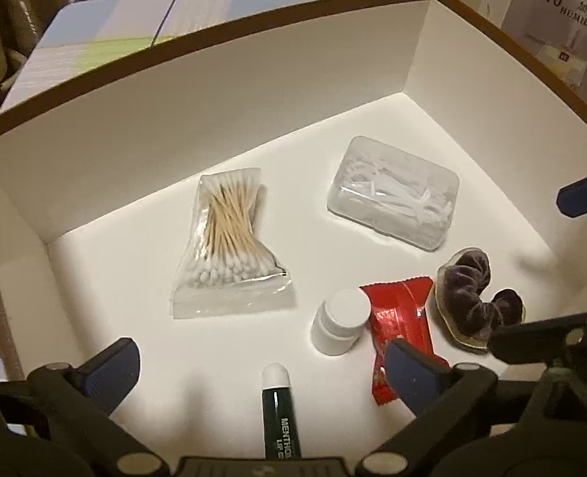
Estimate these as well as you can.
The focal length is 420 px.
measured distance the white bottle at (341, 320) to the dark scrunchie at (476, 300): 8.9 centimeters
depth excess of the humidifier box at (569, 7) over the green lip-balm tube at (283, 413): 4.3 centimeters
the dark scrunchie at (476, 300) camera range: 23.8 centimeters
